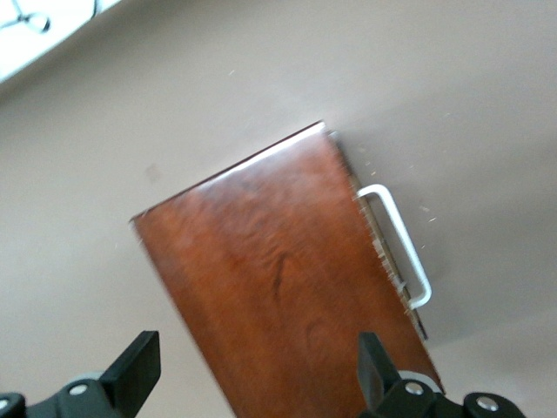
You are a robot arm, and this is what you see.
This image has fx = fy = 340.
Q1. sideways move needed to align with the handle at x=378, y=189?
A1. 12.8 cm right.

Q2. Along the tool's pointing axis, how far past the tip is the handle at x=378, y=189?
A2. 25.3 cm forward.

Q3. how much up/down does the arm need to go, in the gripper's own frame, to face the handle at x=378, y=189 straight on
A3. I'd say 6.9 cm up.

